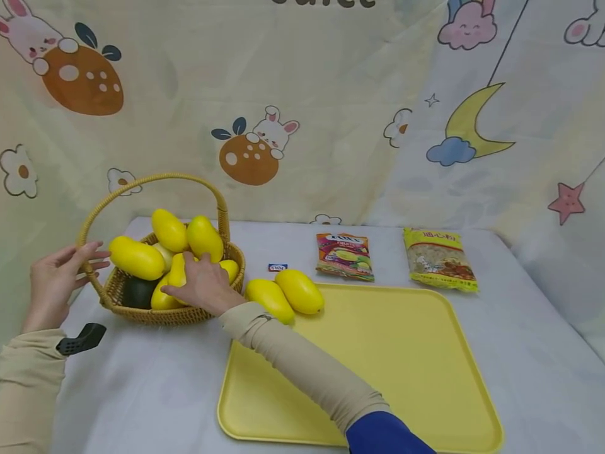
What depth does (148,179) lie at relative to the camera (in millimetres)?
429

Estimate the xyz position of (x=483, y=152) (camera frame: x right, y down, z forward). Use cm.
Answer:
(40.5, -18.6, 66.5)

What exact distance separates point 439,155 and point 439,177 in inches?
2.55

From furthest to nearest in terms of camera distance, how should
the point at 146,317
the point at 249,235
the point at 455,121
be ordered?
the point at 249,235 > the point at 455,121 > the point at 146,317

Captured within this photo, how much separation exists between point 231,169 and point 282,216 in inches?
7.92

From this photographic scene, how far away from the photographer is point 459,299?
647mm

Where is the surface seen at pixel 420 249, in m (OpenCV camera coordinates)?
(0.281, 0.060, 0.706)

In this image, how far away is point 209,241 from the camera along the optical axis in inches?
22.65

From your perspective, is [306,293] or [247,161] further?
[247,161]

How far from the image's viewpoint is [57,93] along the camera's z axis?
1.728 feet

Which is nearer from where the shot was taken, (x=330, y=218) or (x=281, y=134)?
(x=281, y=134)

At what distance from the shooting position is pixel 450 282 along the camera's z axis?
635 mm

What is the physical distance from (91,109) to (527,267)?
3.368 ft

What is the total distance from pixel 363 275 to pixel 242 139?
1.380 ft

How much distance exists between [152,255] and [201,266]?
138 mm

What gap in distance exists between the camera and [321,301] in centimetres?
57.2

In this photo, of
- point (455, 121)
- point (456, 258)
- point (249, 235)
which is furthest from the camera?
point (249, 235)

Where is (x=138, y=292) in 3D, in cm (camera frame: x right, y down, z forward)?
(-30.5, 13.5, 54.2)

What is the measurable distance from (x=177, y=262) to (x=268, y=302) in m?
0.187

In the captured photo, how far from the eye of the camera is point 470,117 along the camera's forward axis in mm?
611

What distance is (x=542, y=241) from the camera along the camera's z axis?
27.37 inches

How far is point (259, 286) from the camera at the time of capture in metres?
0.588

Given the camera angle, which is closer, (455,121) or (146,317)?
(146,317)
